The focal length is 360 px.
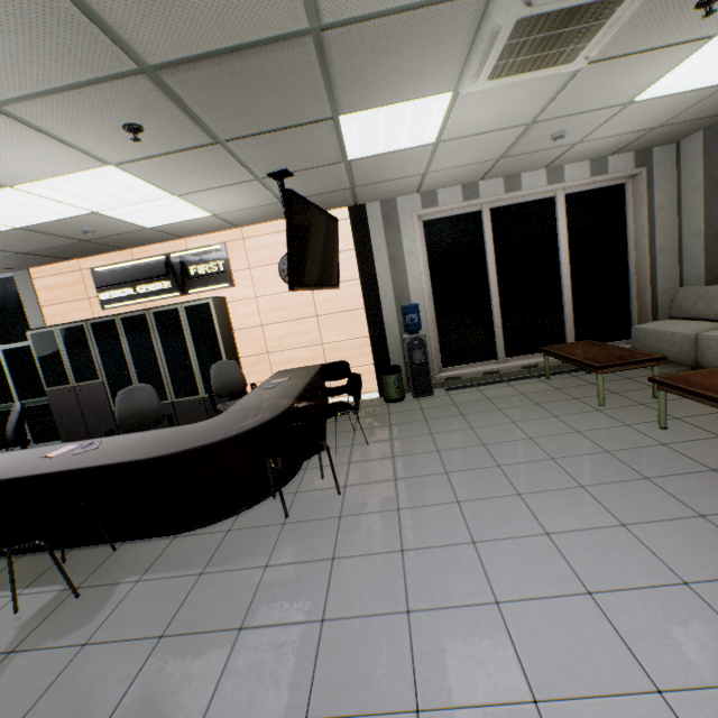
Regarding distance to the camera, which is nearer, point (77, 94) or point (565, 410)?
point (77, 94)

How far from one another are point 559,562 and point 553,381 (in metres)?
3.99

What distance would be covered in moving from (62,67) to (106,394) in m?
5.46

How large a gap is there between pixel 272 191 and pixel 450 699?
16.2 ft

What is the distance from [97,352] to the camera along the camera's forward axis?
6.04m

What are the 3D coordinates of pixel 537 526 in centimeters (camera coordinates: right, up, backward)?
(127, -119, -255)

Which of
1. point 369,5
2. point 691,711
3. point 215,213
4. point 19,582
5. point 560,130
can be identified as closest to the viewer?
point 691,711

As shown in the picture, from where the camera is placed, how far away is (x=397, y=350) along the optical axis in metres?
6.33

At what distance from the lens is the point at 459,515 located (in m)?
2.82

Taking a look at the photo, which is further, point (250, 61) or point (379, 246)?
point (379, 246)

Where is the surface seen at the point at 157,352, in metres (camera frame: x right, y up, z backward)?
(-3.36, 0.10, -5.99)

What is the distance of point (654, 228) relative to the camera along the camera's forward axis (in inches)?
227

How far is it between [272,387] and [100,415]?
3.55 meters

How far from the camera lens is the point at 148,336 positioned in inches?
234

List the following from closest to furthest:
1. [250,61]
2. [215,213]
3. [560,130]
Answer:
[250,61] < [560,130] < [215,213]

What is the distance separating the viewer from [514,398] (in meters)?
5.20

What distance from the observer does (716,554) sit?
2.08m

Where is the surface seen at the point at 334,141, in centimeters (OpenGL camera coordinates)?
(-23, 209, -345)

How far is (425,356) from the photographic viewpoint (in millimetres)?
5844

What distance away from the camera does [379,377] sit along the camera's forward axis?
639cm

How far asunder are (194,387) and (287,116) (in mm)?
4589

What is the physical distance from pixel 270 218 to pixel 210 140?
2813 millimetres

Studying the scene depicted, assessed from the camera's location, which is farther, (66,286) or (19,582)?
(66,286)
